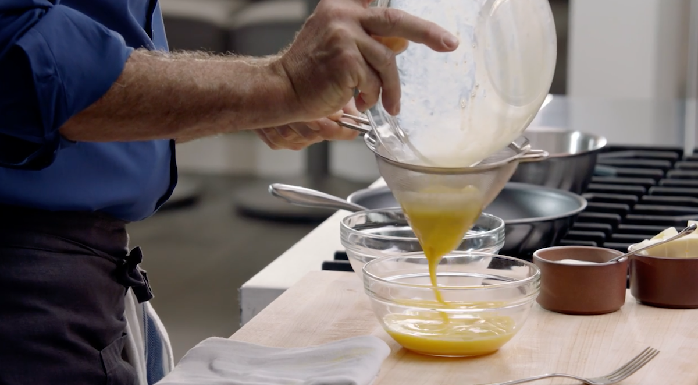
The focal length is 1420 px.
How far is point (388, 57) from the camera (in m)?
1.17
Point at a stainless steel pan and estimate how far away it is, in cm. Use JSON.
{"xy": [512, 205], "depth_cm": 166.6}
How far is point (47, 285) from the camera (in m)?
1.29
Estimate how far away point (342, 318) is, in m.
1.37
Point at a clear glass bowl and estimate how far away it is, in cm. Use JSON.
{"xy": [462, 307], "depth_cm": 127.0}
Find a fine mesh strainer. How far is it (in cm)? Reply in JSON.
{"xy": [451, 178], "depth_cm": 122.2}
